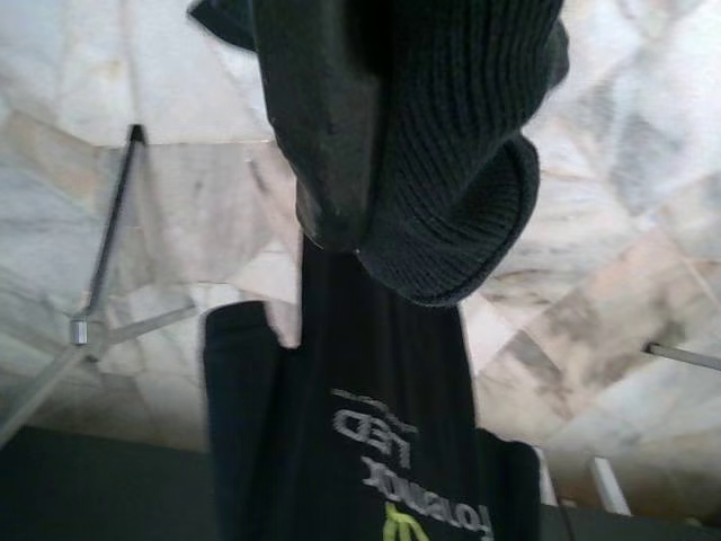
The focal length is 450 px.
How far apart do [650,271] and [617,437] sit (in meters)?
0.551

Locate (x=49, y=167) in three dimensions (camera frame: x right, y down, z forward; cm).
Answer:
(-61.6, -20.7, 88.1)

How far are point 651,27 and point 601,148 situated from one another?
0.604ft

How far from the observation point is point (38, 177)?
35.27 inches

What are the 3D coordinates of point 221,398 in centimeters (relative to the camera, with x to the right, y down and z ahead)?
(-9.1, 8.1, 29.1)

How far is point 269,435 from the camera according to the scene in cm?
30.5

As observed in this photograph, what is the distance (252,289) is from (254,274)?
0.042 m

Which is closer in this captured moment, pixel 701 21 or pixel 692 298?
pixel 701 21

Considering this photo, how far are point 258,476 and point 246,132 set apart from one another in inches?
26.25

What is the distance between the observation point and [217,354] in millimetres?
305

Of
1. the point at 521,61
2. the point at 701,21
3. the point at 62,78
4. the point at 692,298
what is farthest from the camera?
the point at 692,298

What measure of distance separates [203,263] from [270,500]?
78.3cm

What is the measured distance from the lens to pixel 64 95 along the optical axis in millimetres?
801

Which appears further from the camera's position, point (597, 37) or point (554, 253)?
point (554, 253)

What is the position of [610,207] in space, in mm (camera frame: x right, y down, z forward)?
(462, -122, 844)

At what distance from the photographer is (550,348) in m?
1.049

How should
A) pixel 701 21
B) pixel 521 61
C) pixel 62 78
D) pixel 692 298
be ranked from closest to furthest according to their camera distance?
1. pixel 521 61
2. pixel 701 21
3. pixel 62 78
4. pixel 692 298

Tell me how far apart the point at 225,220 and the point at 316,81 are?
887mm

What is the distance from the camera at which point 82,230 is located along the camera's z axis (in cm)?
96.1

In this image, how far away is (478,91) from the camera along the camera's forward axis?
0.074 meters

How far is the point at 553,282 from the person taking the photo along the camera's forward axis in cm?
94.4

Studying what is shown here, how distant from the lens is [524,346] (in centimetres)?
105.1

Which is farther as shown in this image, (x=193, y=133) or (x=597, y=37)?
(x=193, y=133)
